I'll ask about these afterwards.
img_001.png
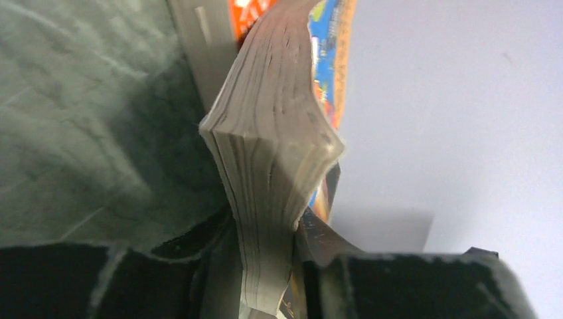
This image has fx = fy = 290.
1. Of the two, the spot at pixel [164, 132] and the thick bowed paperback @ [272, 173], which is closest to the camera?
thick bowed paperback @ [272, 173]
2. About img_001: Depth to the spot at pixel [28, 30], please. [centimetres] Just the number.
7.1
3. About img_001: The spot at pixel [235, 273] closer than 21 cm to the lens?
Yep.
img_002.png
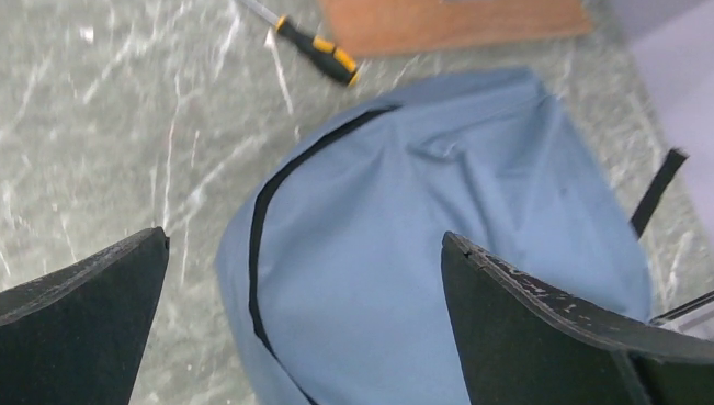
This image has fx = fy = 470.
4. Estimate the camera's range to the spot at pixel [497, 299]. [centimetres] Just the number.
10.4
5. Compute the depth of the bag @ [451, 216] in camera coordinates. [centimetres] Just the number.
41.2
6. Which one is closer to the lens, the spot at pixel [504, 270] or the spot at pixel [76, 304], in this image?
spot at pixel [76, 304]
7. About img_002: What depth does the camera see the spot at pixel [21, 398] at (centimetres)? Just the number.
7.5
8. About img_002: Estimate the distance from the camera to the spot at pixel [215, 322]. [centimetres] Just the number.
40.8
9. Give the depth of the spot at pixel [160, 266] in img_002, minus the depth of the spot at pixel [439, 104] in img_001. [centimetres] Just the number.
-26.3
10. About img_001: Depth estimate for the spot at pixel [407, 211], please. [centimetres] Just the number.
62.1
